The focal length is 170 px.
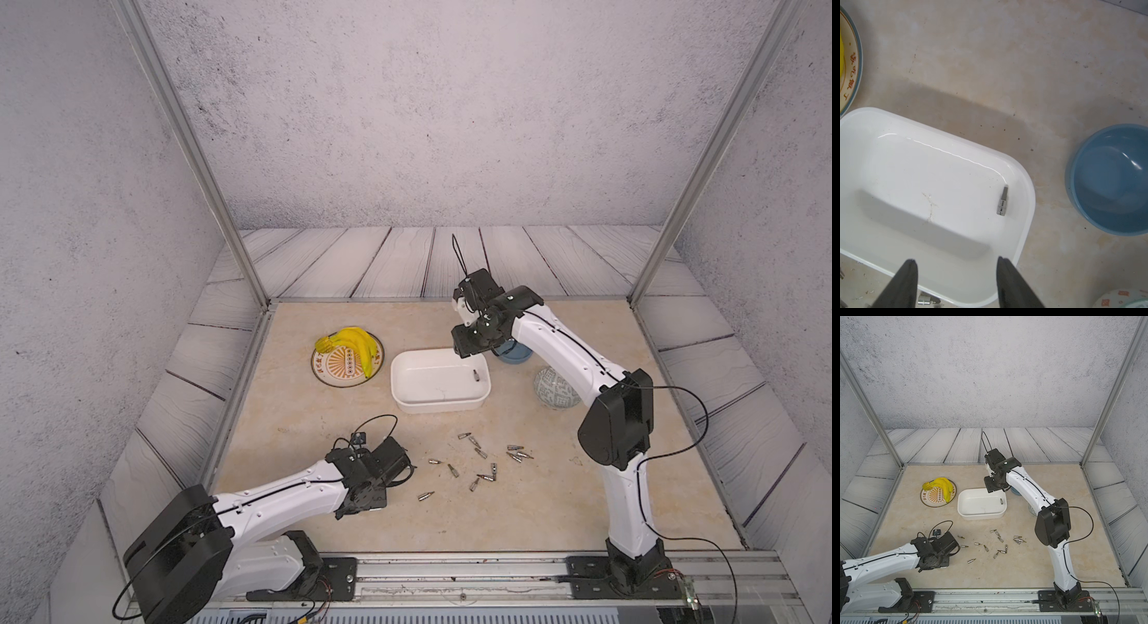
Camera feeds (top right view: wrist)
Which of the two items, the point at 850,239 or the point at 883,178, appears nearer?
the point at 850,239

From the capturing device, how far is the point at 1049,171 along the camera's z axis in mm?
262

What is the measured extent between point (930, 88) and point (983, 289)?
0.842 feet

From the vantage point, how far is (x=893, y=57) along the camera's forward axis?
0.24 meters

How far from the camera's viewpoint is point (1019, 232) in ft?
0.65

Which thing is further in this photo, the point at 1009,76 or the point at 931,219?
the point at 1009,76

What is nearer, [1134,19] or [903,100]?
[903,100]

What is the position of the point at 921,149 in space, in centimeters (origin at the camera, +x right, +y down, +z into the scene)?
(-10.7, -0.6, 24.2)

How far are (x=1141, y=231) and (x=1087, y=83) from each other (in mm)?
179

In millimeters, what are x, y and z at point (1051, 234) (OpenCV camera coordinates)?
(77, 105, 259)

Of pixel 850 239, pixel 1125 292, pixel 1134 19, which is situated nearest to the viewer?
pixel 850 239

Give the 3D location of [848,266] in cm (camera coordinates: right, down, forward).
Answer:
(-22.9, 16.8, 22.6)

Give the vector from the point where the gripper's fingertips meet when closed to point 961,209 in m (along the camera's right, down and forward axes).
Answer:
(-0.029, 0.021, 0.154)

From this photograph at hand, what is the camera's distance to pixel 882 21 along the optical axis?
24.3cm

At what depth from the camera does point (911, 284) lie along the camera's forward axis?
0.07 metres

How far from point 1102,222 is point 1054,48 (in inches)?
8.66

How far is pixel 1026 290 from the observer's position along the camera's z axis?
7.1 centimetres

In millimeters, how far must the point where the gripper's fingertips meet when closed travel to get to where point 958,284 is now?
145

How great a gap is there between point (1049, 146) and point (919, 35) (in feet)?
0.80

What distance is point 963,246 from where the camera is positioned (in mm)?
242

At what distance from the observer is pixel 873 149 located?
0.746 ft

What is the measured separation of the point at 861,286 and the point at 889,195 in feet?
0.48

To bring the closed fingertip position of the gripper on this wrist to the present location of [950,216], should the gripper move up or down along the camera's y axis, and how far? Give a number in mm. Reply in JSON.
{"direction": "down", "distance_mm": 32}

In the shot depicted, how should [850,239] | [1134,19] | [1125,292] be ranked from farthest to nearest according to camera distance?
[1134,19] → [1125,292] → [850,239]

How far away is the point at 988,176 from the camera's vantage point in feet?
0.82

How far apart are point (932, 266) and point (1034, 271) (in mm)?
144

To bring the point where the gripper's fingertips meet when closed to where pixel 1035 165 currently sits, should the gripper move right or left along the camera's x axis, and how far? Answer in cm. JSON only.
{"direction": "right", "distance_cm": 7.5}
